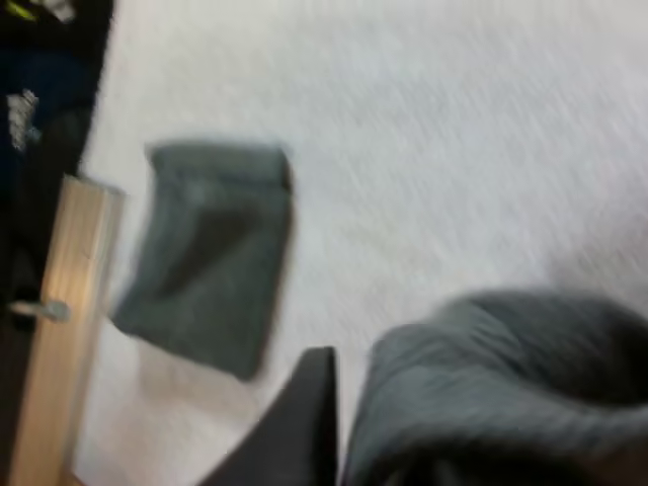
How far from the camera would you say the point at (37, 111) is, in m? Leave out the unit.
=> 0.922
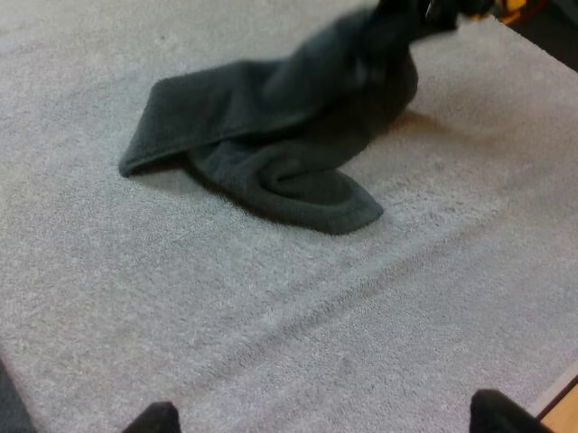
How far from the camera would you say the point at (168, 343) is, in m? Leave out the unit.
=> 0.346
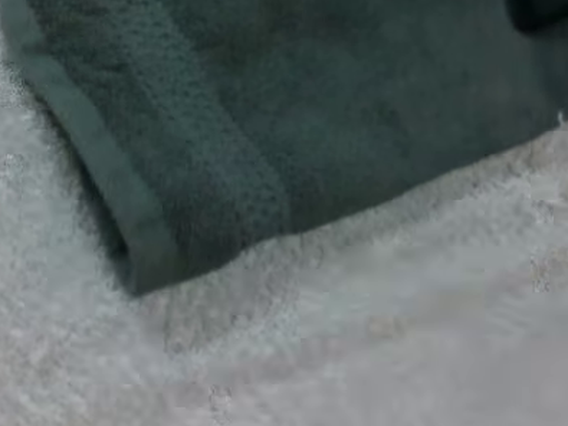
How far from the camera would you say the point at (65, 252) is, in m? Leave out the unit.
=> 0.289
